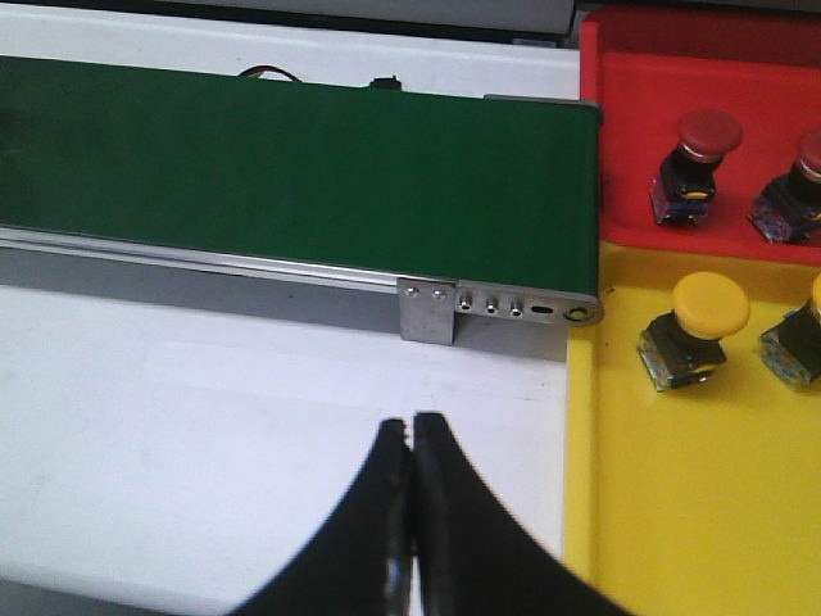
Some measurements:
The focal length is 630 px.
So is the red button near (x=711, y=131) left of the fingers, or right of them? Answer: right
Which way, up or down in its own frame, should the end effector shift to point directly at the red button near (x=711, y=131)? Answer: up
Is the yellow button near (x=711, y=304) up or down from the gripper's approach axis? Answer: down
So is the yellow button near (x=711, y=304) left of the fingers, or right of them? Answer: right
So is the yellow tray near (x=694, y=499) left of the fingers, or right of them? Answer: right
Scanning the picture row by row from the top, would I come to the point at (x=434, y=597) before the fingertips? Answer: no
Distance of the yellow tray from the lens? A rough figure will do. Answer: approximately 343 millimetres
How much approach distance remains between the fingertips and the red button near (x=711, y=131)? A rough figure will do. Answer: approximately 300 millimetres
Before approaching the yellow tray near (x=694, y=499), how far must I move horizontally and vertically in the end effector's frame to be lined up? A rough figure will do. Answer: 151 millimetres to the right, 154 millimetres down
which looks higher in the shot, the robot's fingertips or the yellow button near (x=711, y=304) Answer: the yellow button near (x=711, y=304)
